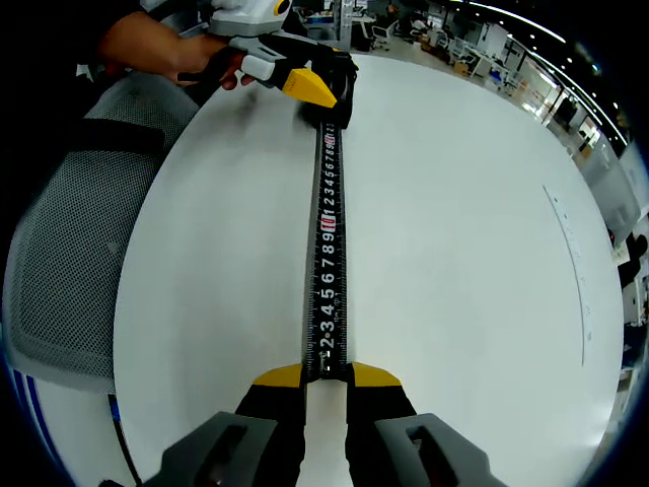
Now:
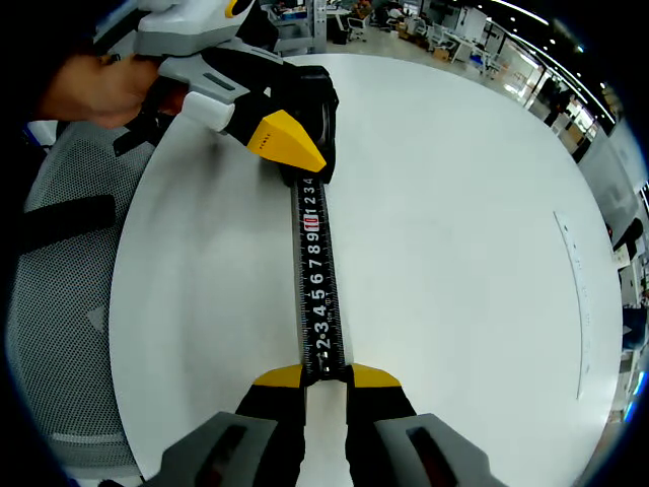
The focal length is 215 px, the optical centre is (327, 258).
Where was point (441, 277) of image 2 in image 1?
[434, 195]
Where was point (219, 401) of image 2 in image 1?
[226, 279]
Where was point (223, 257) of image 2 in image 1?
[259, 165]
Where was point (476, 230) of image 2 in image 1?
[465, 173]
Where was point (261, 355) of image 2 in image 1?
[278, 232]
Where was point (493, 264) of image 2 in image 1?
[481, 198]
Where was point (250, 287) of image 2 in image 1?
[279, 183]
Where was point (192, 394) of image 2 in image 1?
[199, 275]
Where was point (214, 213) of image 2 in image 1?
[254, 141]
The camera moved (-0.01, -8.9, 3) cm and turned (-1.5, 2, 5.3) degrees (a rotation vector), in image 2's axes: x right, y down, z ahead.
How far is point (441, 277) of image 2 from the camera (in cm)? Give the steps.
In image 1: (434, 195)
Lens distortion: too large to triangulate
Depth by eye ≈ 15.2 cm
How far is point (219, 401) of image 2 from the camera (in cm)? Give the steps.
In image 1: (226, 279)
Lens distortion: too large to triangulate
Depth by eye ≈ 12.1 cm
